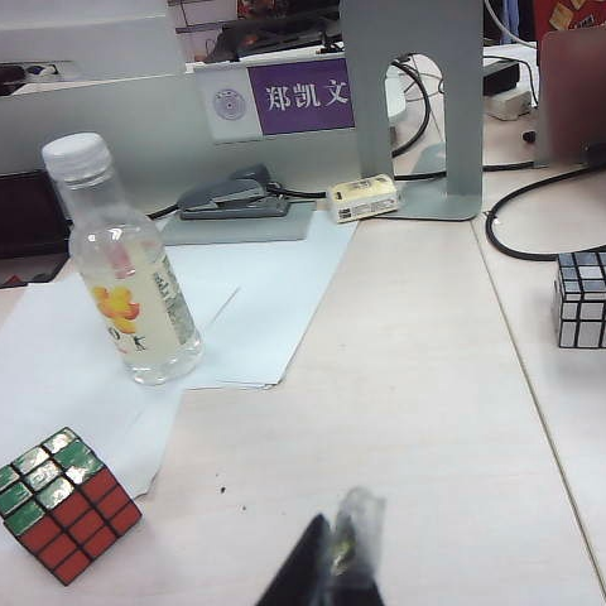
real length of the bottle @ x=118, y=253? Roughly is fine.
I'd say 202 mm.
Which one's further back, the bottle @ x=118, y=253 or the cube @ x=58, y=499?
The bottle is farther.
